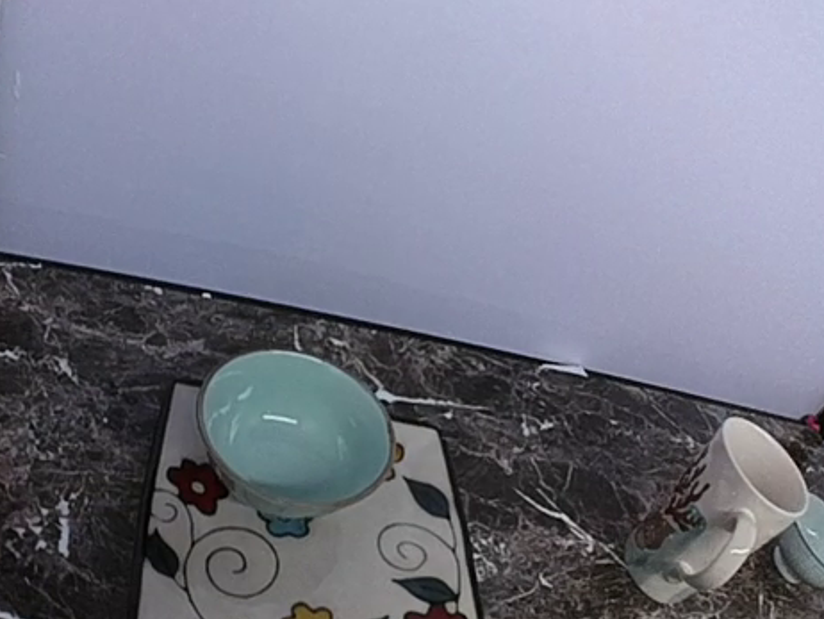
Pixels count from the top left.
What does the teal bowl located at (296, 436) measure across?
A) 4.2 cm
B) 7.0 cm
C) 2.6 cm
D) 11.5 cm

D

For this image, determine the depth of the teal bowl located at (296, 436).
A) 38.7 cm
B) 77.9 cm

A

